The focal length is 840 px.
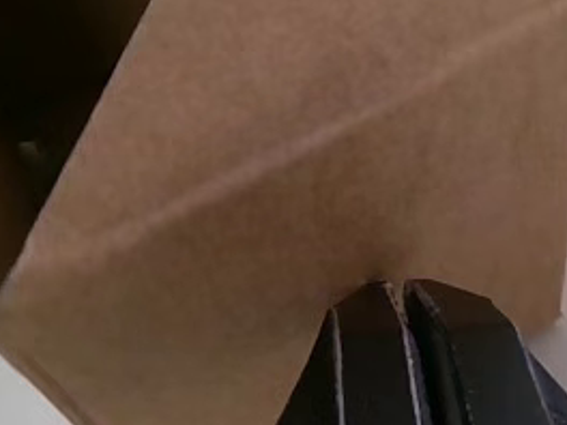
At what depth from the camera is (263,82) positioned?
0.075 metres

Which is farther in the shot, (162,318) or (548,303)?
(548,303)

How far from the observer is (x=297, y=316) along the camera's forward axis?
3.58 inches

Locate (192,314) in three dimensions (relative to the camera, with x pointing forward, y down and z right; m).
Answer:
(0.082, 0.010, -0.009)

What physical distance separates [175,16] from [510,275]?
0.057 meters

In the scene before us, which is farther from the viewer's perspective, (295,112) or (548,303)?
(548,303)

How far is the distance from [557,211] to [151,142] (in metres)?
0.056

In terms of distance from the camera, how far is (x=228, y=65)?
0.074 metres

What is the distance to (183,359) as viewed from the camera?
0.281 ft

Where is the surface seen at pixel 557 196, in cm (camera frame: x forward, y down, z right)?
(10.3, -0.2, 3.4)

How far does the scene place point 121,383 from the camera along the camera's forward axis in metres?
0.083

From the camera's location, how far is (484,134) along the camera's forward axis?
0.294ft

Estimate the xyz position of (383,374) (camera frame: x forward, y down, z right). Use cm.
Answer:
(6.9, 1.4, 0.8)

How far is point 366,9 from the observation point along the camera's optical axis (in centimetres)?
7.8

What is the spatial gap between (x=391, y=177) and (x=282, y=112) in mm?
15

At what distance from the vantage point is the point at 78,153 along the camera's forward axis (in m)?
0.073

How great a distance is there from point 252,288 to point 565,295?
2.28 inches

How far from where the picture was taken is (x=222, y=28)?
0.074m
